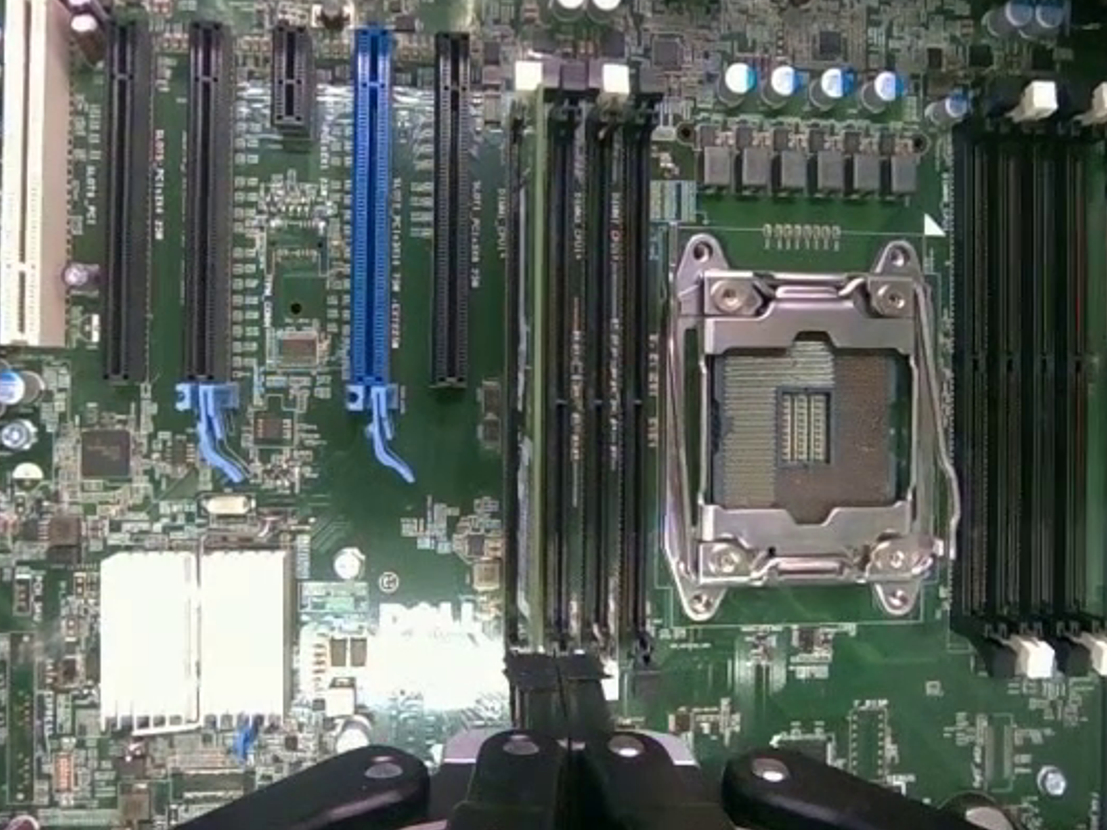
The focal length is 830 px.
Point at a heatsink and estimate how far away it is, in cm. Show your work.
Pixel: (193, 631)
Endpoints: (101, 641), (290, 641)
Span in the image = 290 − 101 = 189 px
Physical span ≈ 4.5 cm
Depth = focal length × physical span / span in the image = 830 × 4.5 / 189 = 19.8 cm
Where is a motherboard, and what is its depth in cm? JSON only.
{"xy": [556, 258], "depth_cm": 21.9}
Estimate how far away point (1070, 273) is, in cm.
23.0
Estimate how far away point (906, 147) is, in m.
0.229
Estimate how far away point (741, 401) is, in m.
0.221
